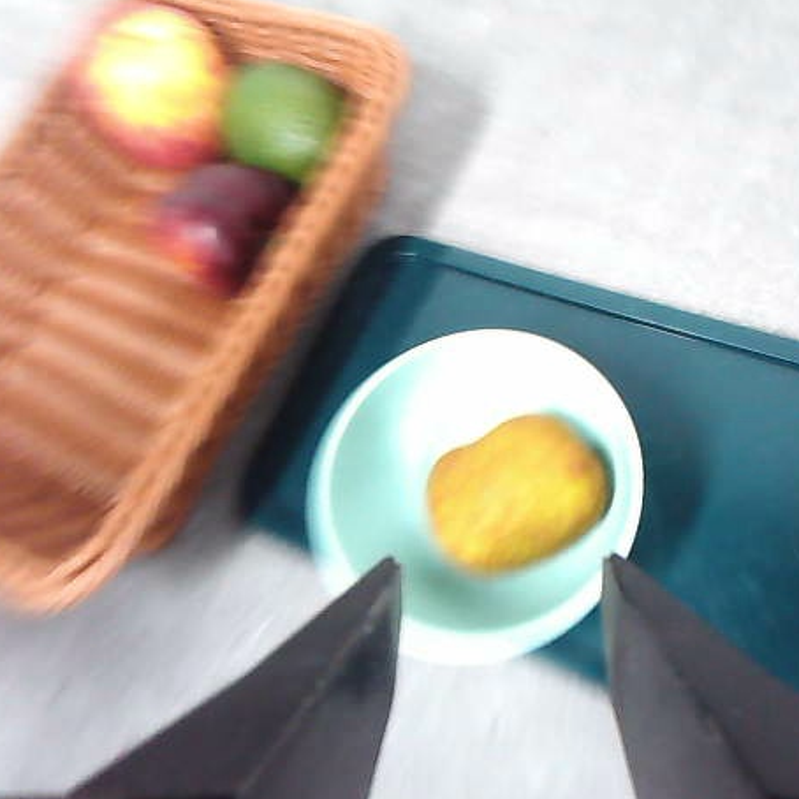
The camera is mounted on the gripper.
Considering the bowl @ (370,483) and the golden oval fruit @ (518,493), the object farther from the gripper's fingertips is the bowl.
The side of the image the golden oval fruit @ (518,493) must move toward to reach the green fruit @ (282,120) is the left.
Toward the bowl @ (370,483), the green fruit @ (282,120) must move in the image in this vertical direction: down.
